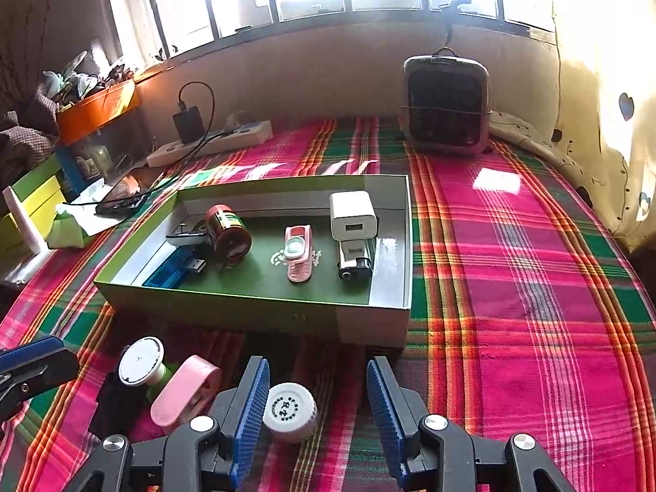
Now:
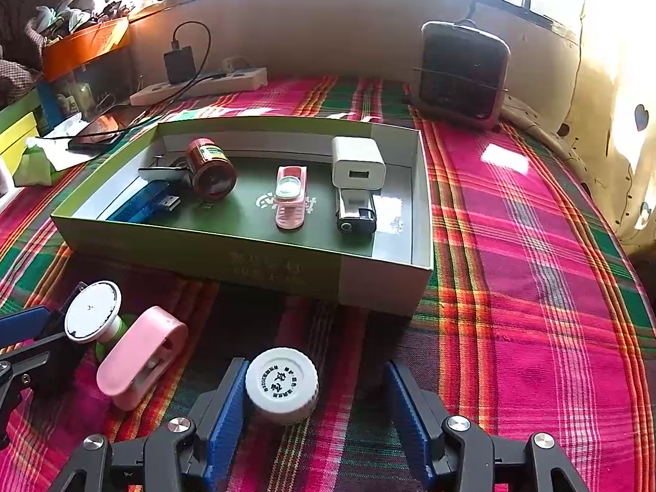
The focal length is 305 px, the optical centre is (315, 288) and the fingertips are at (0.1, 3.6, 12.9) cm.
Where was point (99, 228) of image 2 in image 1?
[138, 293]
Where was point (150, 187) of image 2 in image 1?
[178, 253]
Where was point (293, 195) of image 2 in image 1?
[299, 254]
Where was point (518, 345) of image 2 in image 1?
[502, 361]
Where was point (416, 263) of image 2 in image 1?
[403, 303]
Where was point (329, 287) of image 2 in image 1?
[331, 330]
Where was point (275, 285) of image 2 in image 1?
[289, 330]
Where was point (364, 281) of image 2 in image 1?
[359, 324]
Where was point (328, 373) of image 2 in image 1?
[333, 400]
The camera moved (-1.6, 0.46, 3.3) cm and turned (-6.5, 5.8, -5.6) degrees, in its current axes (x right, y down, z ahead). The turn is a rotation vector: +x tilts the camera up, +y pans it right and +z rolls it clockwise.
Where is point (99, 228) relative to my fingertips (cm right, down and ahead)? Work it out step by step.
Match in image 1: (138, 293)
Lens distortion: too large to triangulate
Depth ≈ 14.6 cm
Right of the camera ≈ -12.9 cm
Down from the camera ≈ -3.6 cm
Offset = (right, down, depth) - fingertips = (-12.9, -3.6, 14.6) - (0.1, 3.6, 12.9) = (-13.0, -7.2, 1.7) cm
If I closed now, would that point be between the fingertips? no
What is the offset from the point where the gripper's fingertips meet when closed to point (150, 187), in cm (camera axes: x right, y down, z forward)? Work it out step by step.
Match in image 1: (178, 253)
Lens distortion: too large to triangulate
Depth ≈ 19.2 cm
Right of the camera ≈ -12.1 cm
Down from the camera ≈ -7.4 cm
Offset = (right, down, depth) - fingertips = (-12.1, -7.4, 19.2) - (0.1, 3.6, 12.9) = (-12.2, -11.0, 6.3) cm
If I closed now, would that point be between the fingertips? no
